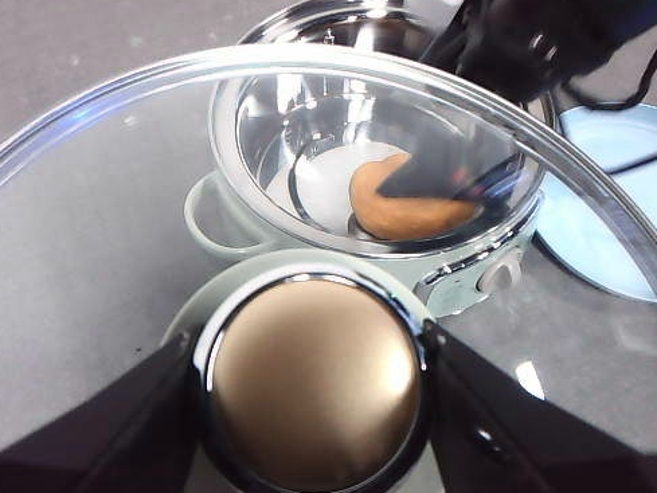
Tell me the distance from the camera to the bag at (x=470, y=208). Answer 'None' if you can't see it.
None
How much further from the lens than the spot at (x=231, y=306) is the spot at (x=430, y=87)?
approx. 7.0 cm
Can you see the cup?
nope
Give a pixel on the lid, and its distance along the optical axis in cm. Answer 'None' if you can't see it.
(x=74, y=230), 53.1 cm
